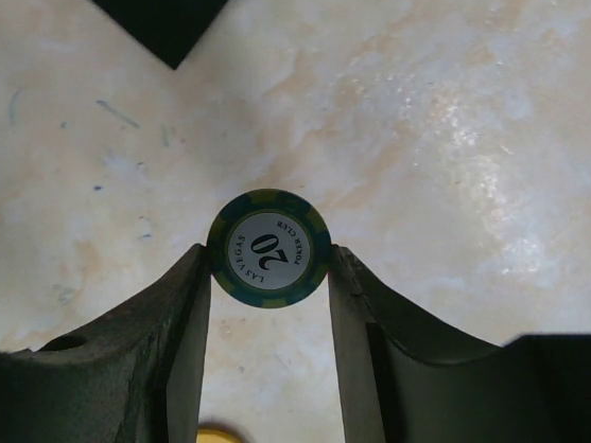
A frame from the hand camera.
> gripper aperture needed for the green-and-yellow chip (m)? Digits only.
0.038
